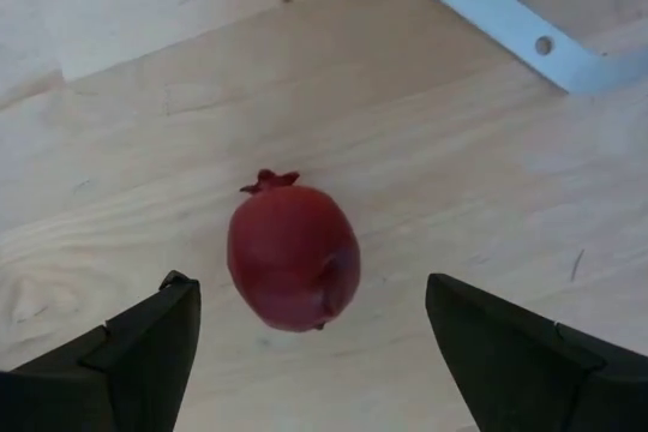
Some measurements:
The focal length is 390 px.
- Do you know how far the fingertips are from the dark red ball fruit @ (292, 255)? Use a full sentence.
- Measured at the fingertips, my distance to the dark red ball fruit @ (292, 255) is 1.4 cm.
